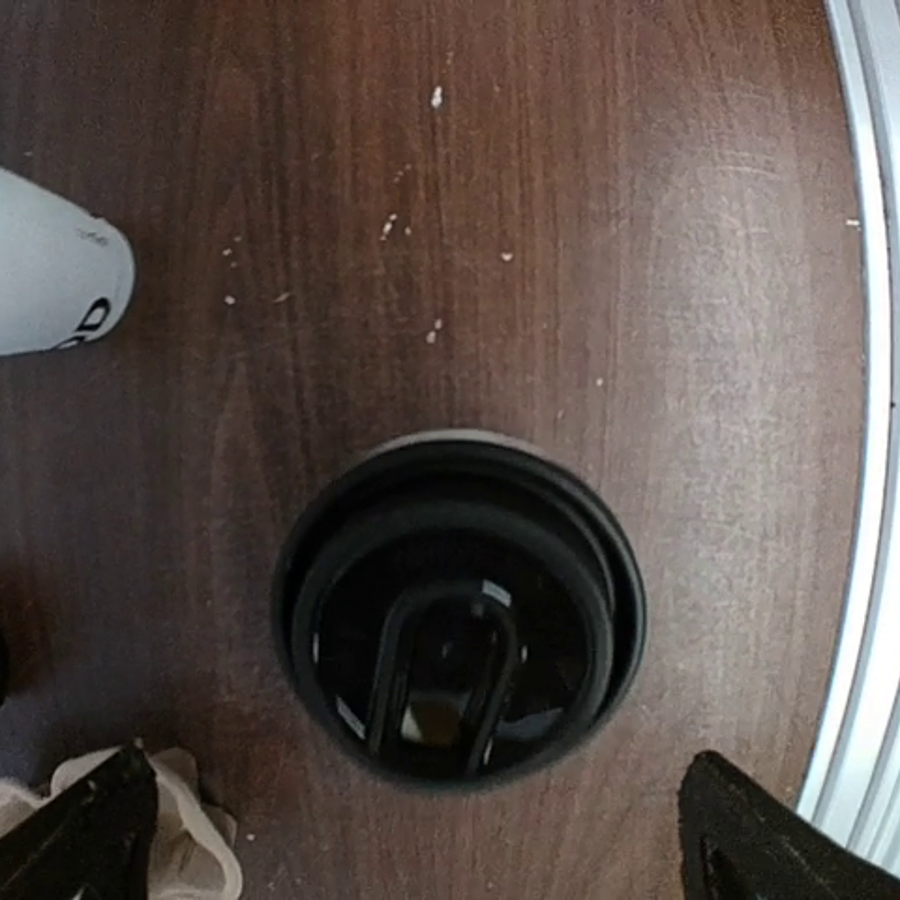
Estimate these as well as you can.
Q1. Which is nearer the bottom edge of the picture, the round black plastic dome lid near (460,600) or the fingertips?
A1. The fingertips.

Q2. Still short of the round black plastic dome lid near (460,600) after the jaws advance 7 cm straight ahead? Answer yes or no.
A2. No.

